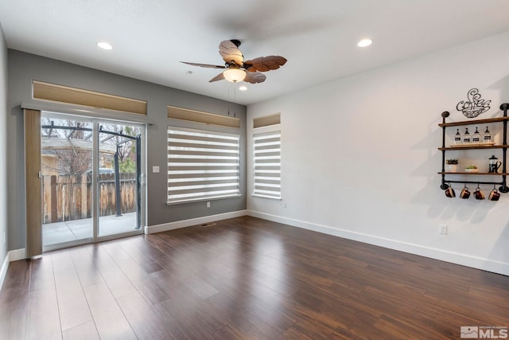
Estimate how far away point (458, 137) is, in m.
3.21
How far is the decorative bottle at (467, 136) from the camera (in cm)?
317.2
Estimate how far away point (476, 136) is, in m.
3.10
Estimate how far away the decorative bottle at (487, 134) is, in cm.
300.0
